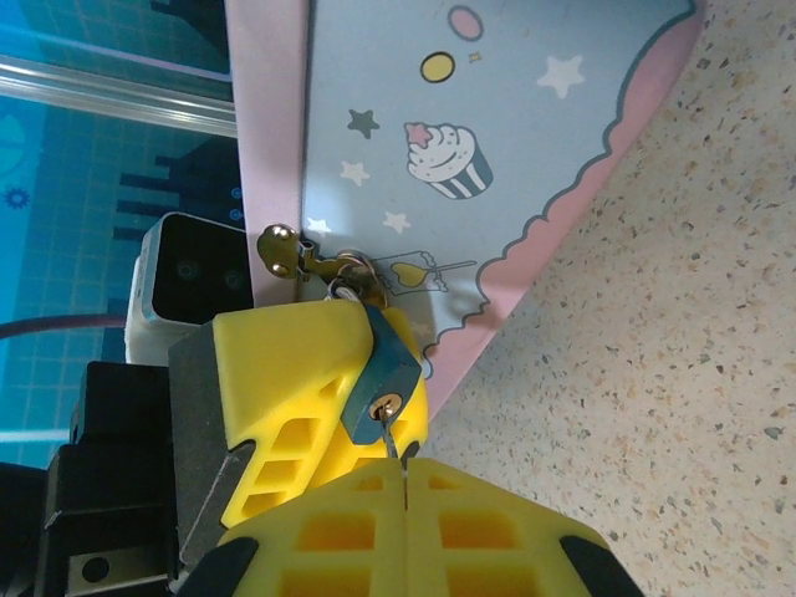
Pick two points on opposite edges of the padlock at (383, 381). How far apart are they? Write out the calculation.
Physical size ≈ 2.9 cm
Opposite edges: (370, 445), (395, 330)
Size in the image = sqrt((395 - 370)^2 + (445 - 330)^2) = 118 px
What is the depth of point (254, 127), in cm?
9.7
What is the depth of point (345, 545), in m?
0.074
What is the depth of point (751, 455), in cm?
13.1
